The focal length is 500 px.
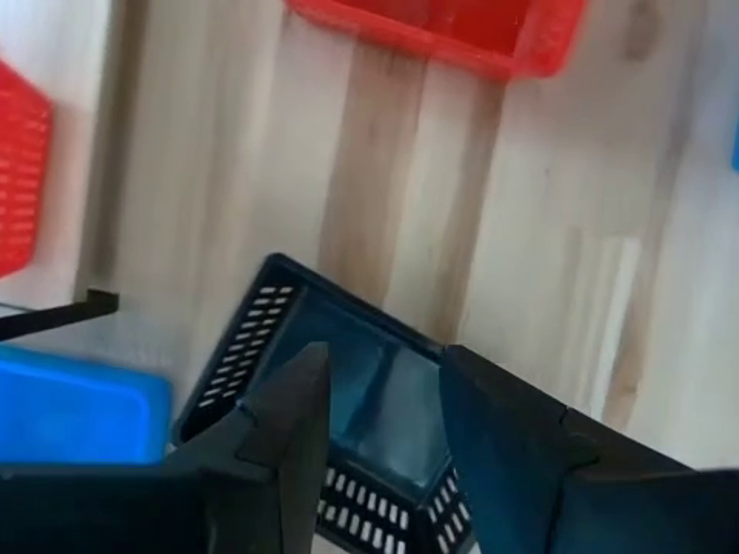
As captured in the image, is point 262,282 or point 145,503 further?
point 262,282

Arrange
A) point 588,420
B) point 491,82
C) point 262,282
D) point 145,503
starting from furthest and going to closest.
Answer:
point 491,82 > point 262,282 > point 588,420 > point 145,503

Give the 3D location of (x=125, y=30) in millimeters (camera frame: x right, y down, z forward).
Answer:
(-146, -148, 291)

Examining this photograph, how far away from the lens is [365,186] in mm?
290

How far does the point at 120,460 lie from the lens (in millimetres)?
308

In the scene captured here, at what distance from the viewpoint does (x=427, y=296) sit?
292 millimetres

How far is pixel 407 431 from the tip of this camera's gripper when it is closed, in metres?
0.201

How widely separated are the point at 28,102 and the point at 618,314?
325mm

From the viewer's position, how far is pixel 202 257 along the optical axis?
29.8 centimetres

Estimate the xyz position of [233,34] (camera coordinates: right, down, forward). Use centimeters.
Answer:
(-8.0, -14.2, 28.9)

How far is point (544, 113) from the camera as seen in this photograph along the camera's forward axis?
28.2 cm

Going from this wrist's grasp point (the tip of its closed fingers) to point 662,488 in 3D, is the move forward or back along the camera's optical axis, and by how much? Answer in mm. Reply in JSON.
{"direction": "back", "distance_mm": 65}

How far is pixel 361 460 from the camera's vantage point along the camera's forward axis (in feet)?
0.983

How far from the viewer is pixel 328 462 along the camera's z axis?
29.7 cm

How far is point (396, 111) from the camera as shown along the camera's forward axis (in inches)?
11.28

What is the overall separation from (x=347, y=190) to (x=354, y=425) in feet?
0.460

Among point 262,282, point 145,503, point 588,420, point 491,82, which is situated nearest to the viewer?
point 145,503

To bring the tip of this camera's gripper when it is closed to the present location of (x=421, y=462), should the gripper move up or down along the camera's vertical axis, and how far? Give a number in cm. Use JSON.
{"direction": "down", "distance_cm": 9.1}

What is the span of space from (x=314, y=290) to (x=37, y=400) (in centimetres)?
19.5

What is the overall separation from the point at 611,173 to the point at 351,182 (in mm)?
145

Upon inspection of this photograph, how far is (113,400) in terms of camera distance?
0.305 m

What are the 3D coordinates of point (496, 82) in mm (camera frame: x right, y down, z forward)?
(71, -109, 282)

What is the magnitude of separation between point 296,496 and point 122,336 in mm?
280

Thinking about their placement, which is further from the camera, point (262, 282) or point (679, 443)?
point (679, 443)

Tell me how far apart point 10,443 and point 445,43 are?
0.359 m

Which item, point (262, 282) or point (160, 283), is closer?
point (262, 282)

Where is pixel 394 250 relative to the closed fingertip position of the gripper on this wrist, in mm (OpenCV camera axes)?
(9, -36, 182)
